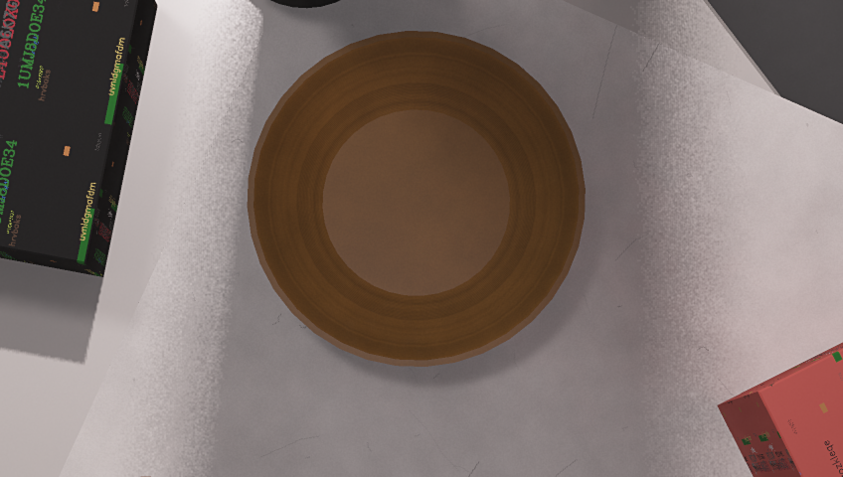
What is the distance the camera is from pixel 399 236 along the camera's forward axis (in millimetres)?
1305

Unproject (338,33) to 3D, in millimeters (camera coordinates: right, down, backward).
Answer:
(-40, -98, -1319)

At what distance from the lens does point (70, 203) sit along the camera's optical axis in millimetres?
1236

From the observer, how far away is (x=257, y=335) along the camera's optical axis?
4.279 ft

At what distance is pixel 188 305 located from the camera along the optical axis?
4.284 ft

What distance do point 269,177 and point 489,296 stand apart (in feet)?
0.383

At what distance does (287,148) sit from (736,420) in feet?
0.799

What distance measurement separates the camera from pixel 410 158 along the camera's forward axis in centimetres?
130.9

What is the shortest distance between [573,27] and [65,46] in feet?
0.803

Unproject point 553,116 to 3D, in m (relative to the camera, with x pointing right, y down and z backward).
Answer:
(0.061, -0.057, -1.291)

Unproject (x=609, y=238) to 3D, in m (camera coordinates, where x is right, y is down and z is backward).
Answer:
(0.089, 0.000, -1.309)

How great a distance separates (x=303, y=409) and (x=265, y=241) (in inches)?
3.23

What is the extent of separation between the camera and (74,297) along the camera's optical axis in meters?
1.306

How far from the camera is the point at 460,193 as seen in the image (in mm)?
1307

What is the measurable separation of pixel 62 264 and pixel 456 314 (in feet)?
0.606

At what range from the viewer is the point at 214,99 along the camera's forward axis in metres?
1.316

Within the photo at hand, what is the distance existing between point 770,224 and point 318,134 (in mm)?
218

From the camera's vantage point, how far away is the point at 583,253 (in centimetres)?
130.9
